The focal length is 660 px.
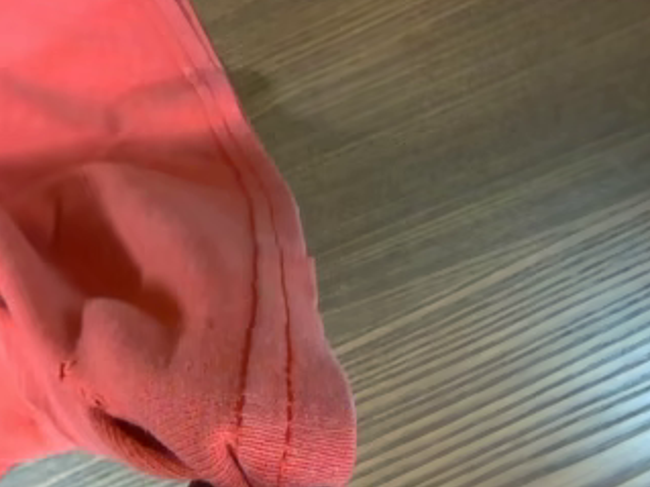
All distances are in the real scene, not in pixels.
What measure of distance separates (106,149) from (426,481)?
23.1 centimetres

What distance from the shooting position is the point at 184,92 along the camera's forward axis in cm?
31.3

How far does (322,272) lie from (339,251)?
0.013 metres

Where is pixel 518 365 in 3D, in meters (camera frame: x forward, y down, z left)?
(0.341, 0.061, -0.096)

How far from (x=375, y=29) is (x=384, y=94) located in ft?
0.103

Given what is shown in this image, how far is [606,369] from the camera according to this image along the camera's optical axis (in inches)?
13.57

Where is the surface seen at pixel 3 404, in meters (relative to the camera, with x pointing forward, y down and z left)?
(0.306, 0.078, 0.155)

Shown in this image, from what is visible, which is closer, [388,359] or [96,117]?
[96,117]

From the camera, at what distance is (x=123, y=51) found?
310 millimetres

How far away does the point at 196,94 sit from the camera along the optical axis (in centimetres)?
31.3

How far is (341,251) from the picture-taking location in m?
0.330

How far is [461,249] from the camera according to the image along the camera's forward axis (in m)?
0.334

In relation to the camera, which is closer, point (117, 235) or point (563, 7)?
point (117, 235)

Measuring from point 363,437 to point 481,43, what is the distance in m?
0.203

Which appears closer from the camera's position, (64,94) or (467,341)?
(64,94)

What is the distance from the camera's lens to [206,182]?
1.021 feet

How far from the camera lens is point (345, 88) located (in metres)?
0.323

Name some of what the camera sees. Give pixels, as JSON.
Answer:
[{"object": "red T-shirt", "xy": [233, 380]}]
